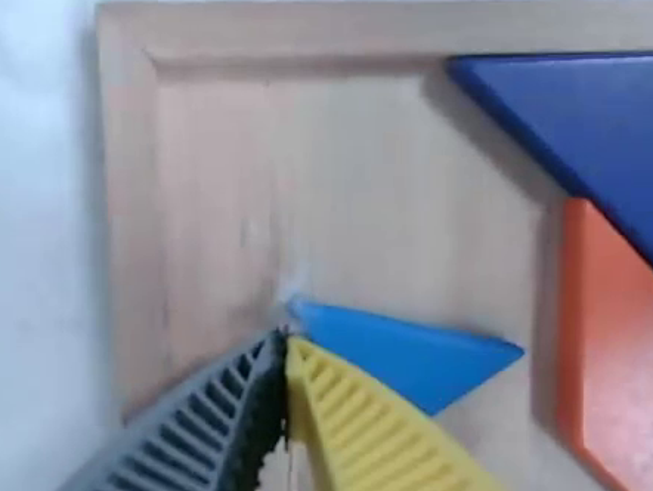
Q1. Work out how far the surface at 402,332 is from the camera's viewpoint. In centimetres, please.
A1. Approximately 12.3 cm.

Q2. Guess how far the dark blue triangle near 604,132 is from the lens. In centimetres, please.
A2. I'd estimate 11.4 cm.

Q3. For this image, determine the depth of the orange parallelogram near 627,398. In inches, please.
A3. Its depth is about 4.8 in.

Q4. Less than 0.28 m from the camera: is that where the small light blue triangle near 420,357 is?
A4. yes

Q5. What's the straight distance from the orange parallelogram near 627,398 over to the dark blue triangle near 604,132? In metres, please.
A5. Around 0.047 m.

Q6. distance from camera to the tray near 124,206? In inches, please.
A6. Estimated at 4.4 in.

